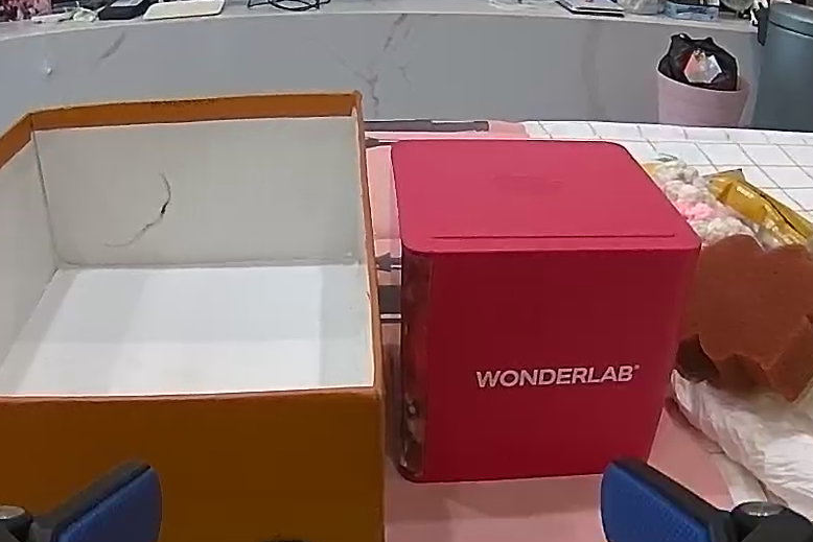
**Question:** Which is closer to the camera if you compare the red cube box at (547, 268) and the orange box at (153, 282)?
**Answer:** red cube box

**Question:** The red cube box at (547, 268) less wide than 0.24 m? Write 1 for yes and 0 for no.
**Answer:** 1

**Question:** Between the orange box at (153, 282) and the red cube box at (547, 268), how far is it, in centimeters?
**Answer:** 28.1

